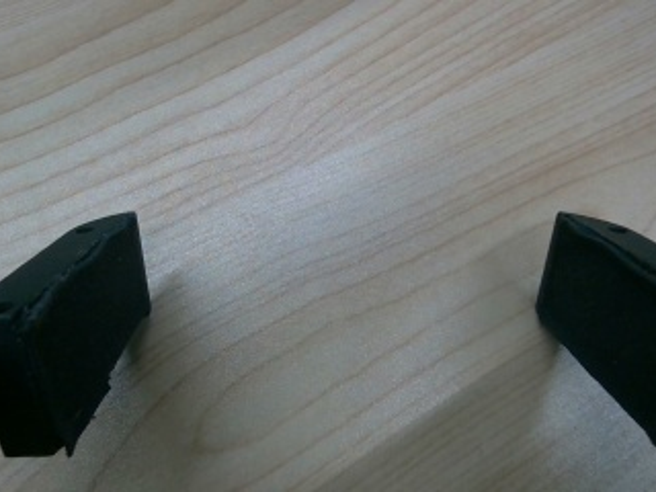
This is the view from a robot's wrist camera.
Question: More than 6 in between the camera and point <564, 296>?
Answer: No.

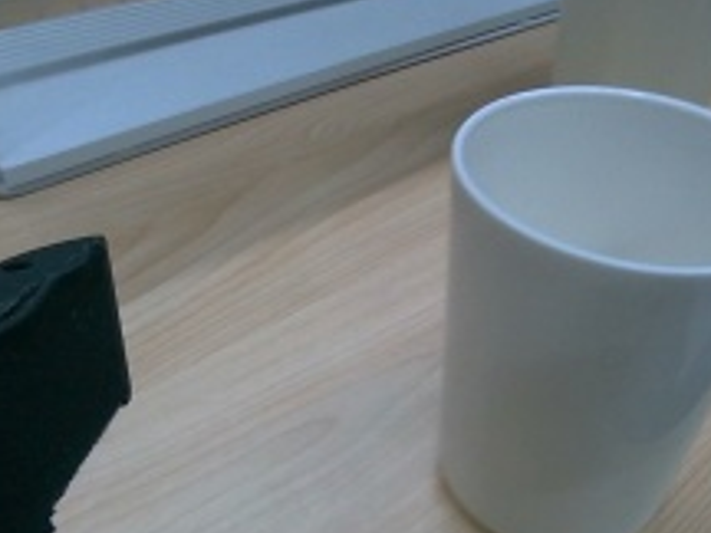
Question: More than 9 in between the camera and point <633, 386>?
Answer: No.

